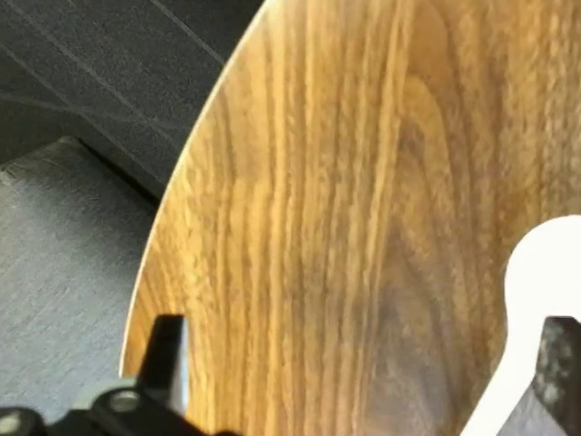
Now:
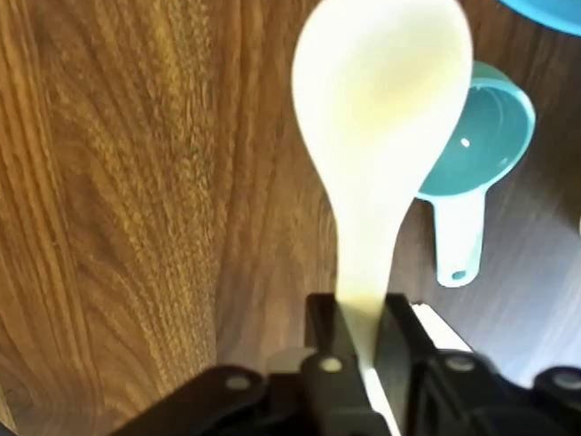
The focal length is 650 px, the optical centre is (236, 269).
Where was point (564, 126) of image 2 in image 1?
out of view
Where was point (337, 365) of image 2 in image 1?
on the gripper
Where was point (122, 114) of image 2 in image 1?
[453, 392]
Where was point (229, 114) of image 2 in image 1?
hidden
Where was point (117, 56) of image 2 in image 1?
[465, 334]
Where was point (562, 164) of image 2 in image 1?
out of view
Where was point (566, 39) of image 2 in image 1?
out of view
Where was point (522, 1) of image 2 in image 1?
out of view
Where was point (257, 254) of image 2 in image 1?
out of view
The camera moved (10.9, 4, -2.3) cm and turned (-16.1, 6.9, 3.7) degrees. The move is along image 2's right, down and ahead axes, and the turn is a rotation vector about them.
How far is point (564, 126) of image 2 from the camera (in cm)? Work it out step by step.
Match in image 1: out of view, so can't triangulate
Depth ≈ 30.9 cm
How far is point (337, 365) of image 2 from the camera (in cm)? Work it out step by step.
Match in image 1: it moves with the camera, so can't triangulate
Depth ≈ 12.7 cm
